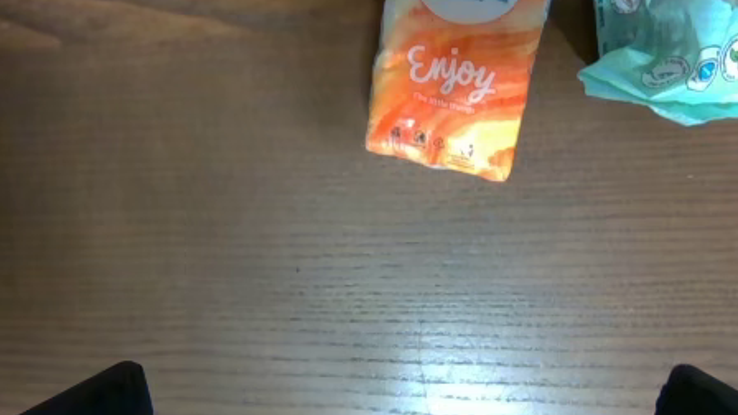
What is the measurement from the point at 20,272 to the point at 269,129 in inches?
5.05

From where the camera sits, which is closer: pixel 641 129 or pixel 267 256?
pixel 641 129

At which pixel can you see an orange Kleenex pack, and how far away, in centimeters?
[462, 60], 17.3 centimeters

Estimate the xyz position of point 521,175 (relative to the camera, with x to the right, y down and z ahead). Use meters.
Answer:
(0.060, -0.013, 0.209)

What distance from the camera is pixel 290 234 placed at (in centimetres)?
22.3

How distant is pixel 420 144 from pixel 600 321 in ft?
0.356

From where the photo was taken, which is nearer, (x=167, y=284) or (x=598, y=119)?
(x=598, y=119)

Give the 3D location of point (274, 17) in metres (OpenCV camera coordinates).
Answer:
(-0.037, -0.074, 0.210)

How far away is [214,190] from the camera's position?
0.224 meters

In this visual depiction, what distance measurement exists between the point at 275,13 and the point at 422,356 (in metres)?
0.151

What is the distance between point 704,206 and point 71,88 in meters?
0.259

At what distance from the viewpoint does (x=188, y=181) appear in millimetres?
225

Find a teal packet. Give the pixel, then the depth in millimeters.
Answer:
(684, 9), 152 millimeters

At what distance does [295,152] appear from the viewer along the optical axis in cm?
21.8

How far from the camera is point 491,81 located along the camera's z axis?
173 millimetres

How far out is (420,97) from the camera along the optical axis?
179 mm

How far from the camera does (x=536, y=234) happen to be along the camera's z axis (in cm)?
21.2

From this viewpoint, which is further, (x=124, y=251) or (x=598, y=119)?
(x=124, y=251)

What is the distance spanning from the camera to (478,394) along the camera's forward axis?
225 millimetres
